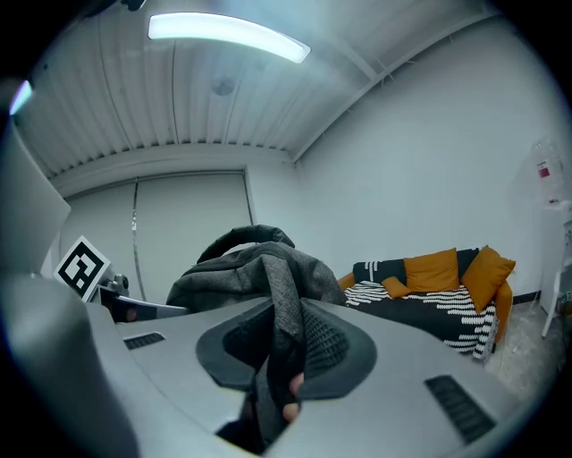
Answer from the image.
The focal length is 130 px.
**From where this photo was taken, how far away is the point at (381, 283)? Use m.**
1.618 meters

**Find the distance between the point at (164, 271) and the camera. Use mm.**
1710 millimeters

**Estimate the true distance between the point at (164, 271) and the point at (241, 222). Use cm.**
162.1 centimeters

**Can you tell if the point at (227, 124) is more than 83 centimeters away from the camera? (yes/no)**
Yes

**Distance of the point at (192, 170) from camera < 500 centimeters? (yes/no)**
Yes

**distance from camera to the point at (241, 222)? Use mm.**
2511 millimeters

